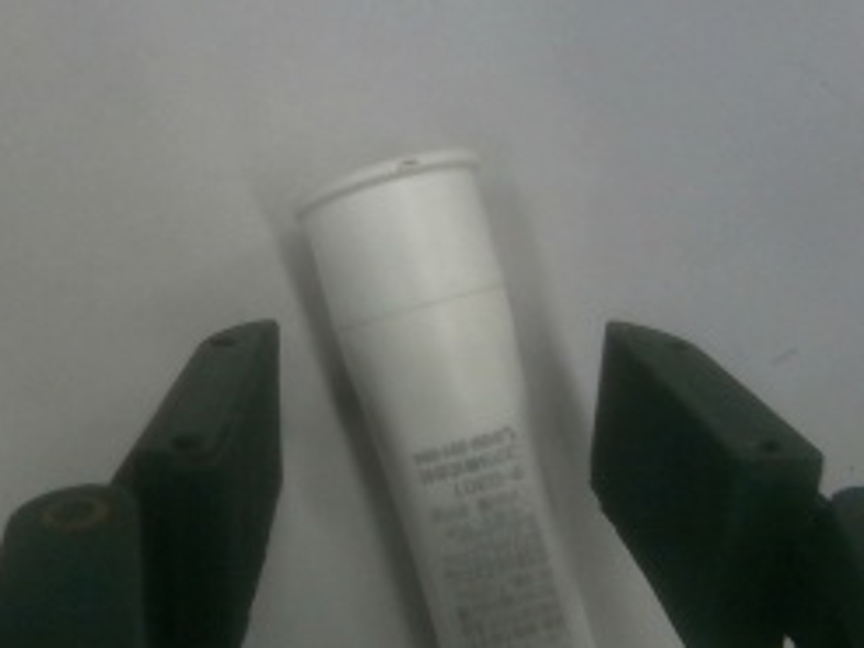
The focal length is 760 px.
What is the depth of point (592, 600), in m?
0.117
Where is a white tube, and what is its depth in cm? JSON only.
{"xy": [393, 222], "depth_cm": 9.5}
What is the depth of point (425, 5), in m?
0.122
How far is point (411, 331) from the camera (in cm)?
9.5
